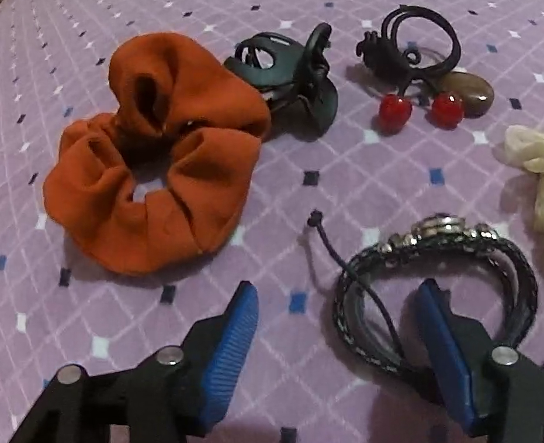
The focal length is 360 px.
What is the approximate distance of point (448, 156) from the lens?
143mm

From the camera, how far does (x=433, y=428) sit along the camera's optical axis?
0.328ft

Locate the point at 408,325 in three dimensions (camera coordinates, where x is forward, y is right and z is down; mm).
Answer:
(115, 46, 37)

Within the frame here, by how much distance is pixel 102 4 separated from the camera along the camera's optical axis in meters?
0.294

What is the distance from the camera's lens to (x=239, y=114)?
0.126m

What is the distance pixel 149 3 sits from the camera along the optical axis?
0.880 feet

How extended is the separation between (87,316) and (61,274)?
2.6 cm

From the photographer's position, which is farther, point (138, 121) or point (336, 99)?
point (336, 99)

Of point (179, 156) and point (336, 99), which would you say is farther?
point (336, 99)

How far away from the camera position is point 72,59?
237 mm

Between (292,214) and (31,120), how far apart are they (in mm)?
201

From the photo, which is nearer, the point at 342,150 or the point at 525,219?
the point at 525,219

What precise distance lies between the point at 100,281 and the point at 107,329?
2.1 cm

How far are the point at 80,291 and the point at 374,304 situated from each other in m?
0.121

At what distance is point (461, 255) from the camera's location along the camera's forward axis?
0.395 ft

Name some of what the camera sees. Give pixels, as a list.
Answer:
- dark braided leather bracelet (451, 264)
- orange scrunchie (148, 182)

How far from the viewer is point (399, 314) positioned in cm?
11.8

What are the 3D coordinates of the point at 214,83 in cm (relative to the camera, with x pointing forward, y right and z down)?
(12.3, -2.2, -4.9)
